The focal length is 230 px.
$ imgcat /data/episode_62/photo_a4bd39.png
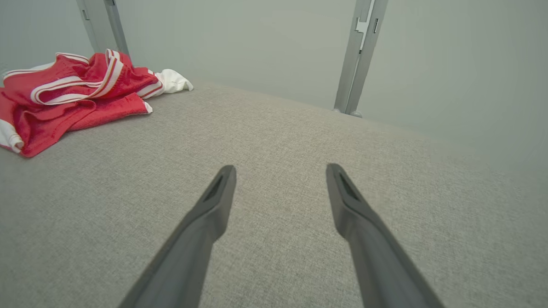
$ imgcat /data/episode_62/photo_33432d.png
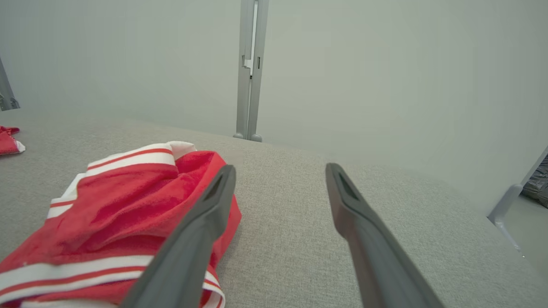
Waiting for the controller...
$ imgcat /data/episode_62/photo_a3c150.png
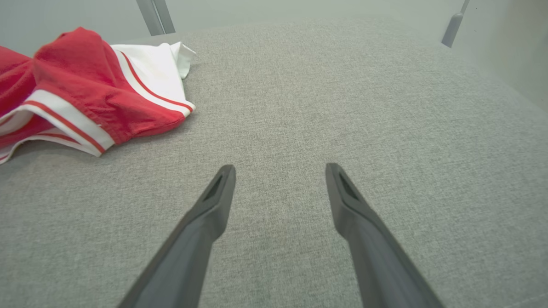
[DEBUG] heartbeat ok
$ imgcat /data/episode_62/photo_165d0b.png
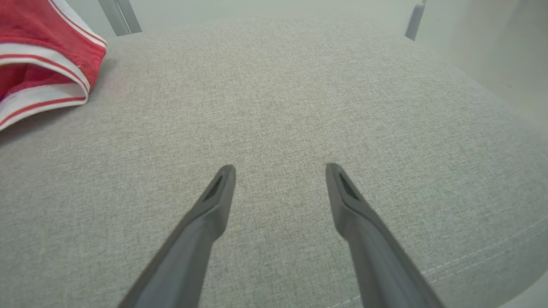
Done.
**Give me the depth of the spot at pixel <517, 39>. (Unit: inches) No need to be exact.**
46in

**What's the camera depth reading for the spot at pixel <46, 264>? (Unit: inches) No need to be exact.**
5in

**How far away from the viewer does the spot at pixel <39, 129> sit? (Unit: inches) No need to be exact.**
8in

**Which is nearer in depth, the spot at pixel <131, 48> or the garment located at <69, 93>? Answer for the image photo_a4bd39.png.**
the garment located at <69, 93>

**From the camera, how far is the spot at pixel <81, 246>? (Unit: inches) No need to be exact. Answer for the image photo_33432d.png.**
5in

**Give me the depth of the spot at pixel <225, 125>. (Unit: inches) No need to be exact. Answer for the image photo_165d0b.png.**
8in

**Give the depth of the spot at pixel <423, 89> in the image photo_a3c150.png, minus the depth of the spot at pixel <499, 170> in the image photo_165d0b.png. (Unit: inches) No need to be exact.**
2in

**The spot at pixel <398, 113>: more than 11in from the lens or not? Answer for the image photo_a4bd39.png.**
yes

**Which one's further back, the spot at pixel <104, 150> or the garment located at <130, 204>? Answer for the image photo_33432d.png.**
the spot at pixel <104, 150>

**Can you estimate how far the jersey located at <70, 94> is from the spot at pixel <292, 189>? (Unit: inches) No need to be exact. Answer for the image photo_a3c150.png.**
7in

